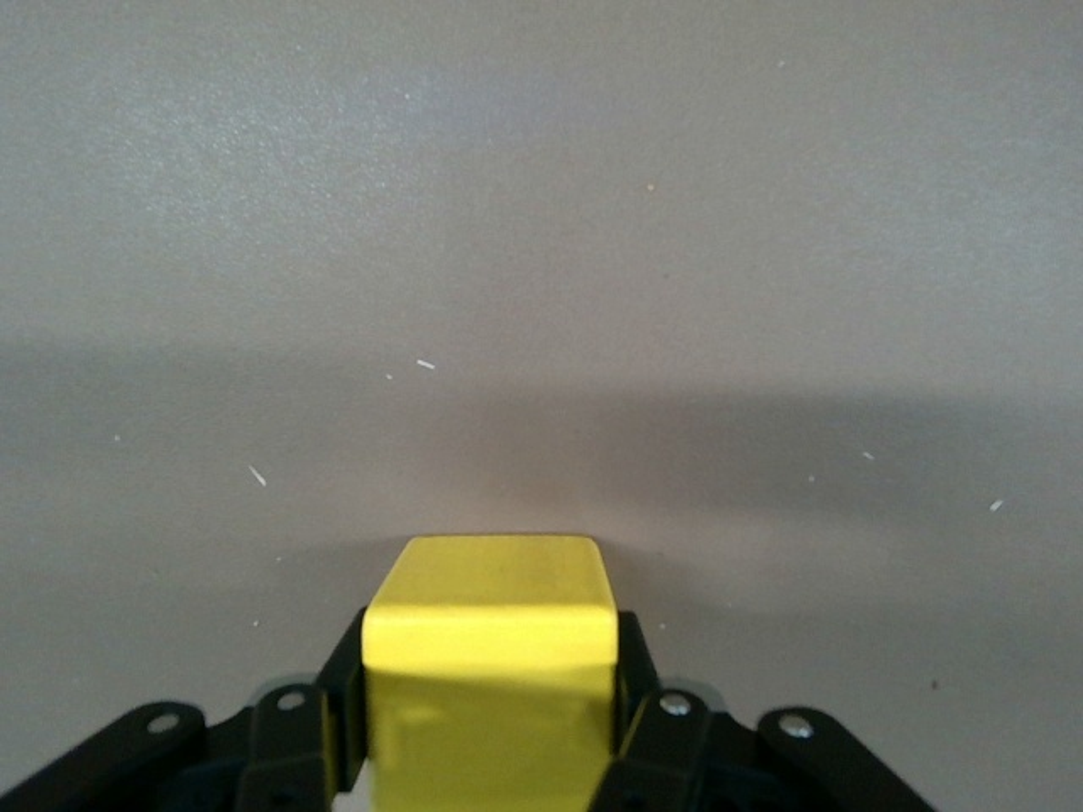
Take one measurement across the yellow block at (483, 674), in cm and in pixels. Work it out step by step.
Physical size ≈ 4.8 cm
Edges: (366, 674), (613, 674)
Size in pixels = 613 − 366 = 247 px
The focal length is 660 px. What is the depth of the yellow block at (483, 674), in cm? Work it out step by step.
Distance from the camera = focal length × physical size ÷ size in pixels = 660 × 4.8 ÷ 247 = 12.8 cm
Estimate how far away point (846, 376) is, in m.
0.162
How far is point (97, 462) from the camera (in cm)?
17.1
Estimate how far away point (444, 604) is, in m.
0.132
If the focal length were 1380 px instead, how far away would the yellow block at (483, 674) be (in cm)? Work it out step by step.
Distance from the camera = focal length × physical size ÷ size in pixels = 1380 × 4.8 ÷ 247 = 26.8 cm
